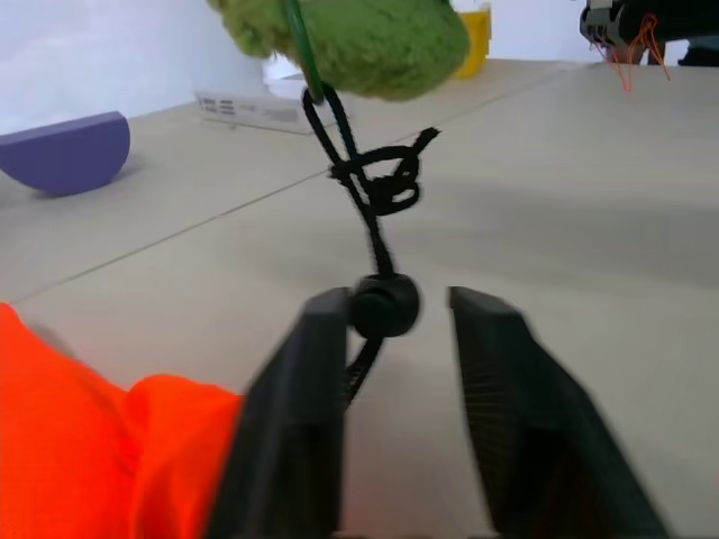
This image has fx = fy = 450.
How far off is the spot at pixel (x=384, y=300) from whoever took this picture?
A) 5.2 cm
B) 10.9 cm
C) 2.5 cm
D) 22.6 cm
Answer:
B
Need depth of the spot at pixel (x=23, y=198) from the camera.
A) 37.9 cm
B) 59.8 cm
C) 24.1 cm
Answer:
A
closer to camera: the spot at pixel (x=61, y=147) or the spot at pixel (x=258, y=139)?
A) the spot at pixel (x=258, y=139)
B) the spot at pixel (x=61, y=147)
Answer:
B
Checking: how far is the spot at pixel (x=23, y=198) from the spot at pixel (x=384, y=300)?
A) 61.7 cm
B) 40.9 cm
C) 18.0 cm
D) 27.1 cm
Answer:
B
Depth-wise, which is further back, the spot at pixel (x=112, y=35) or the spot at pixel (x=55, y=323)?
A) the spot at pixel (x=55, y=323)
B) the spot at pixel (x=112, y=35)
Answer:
B
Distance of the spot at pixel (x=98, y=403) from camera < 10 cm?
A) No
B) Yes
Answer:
A
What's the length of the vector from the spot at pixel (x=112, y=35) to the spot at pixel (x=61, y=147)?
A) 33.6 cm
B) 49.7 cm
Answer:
B
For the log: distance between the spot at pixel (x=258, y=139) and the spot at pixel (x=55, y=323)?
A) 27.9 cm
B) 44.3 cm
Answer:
A
